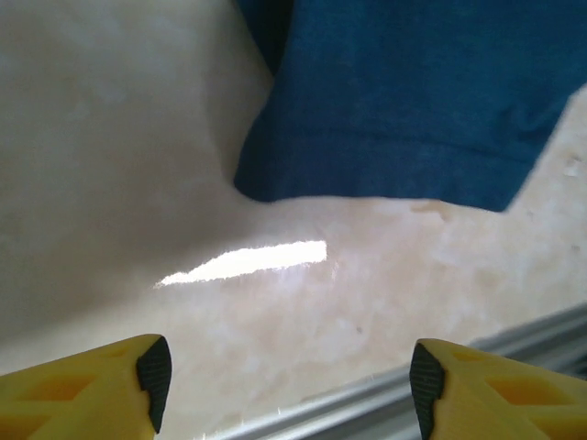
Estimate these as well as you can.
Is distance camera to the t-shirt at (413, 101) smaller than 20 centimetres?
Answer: Yes.
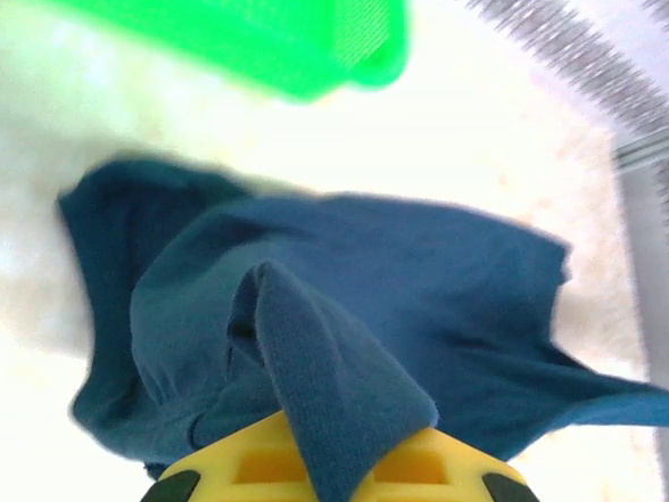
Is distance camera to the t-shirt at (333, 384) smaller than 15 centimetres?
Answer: Yes.
